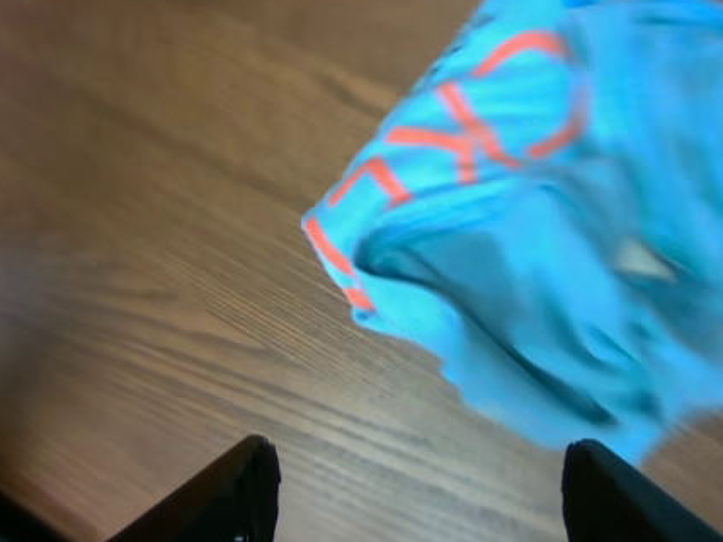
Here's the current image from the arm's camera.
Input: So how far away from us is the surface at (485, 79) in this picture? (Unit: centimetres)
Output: 25.1 cm
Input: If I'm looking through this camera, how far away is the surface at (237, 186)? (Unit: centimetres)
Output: 33.2 cm
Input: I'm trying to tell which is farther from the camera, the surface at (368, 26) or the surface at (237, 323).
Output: the surface at (237, 323)
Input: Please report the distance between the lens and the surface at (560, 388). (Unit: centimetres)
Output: 26.2 cm
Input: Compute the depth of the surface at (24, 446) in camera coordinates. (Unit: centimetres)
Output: 42.3 cm
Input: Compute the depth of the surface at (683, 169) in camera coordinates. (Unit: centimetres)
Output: 23.0 cm
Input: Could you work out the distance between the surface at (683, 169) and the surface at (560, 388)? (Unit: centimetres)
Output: 11.7 cm
